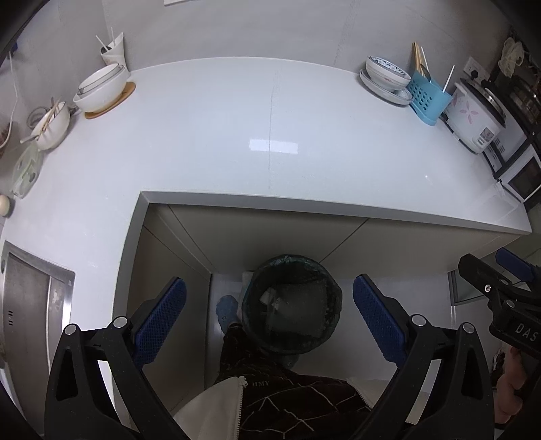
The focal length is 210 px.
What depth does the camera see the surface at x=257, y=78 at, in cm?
about 44.8 cm
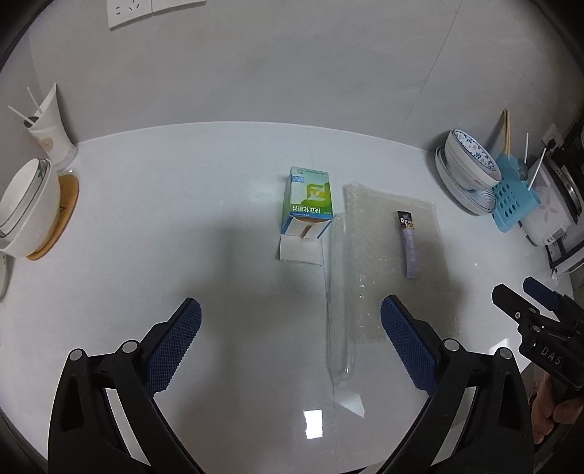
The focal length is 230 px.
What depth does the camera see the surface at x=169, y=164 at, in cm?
about 30.7 cm
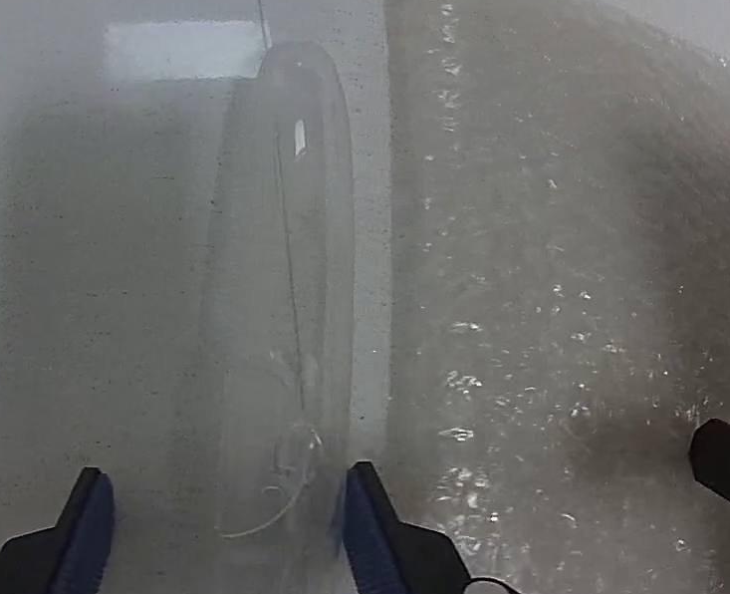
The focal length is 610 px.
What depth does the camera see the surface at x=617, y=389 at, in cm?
about 15.6 cm
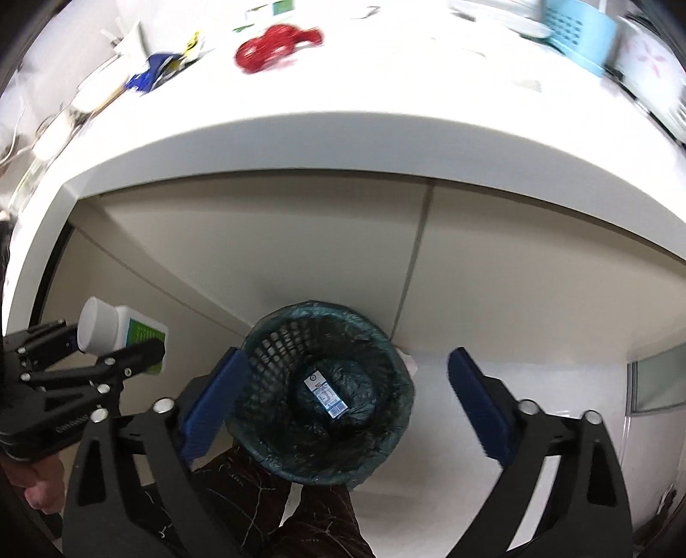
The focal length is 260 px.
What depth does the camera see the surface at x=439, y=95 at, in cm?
about 10.1 cm
